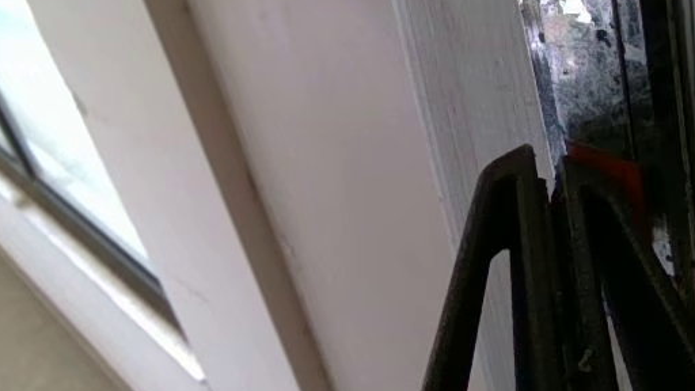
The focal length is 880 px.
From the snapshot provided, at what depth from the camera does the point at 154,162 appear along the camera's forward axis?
1078mm

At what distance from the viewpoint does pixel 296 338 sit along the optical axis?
3.404 ft

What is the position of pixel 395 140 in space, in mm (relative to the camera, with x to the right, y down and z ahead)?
(38, -41, 652)

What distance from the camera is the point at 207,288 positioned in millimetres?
1180

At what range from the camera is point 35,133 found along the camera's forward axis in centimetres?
208.1

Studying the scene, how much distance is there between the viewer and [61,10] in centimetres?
106.2

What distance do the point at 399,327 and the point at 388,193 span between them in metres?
0.164

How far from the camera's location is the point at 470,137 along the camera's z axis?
16.0cm

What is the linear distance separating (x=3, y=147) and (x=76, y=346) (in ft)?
1.894

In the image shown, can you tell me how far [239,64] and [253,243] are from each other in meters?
0.227

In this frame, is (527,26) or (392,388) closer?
(527,26)

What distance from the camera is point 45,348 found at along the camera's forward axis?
8.578ft

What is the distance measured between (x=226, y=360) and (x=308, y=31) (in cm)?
72.5

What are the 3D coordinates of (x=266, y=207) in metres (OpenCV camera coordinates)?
(-0.080, 0.011, 0.950)

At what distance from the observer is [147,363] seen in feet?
6.094

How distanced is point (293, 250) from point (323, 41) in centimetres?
32.6

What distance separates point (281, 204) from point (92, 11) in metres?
0.297

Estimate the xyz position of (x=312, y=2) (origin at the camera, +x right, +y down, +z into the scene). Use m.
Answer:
(-0.022, -0.140, 0.653)

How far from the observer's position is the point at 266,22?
0.735 m
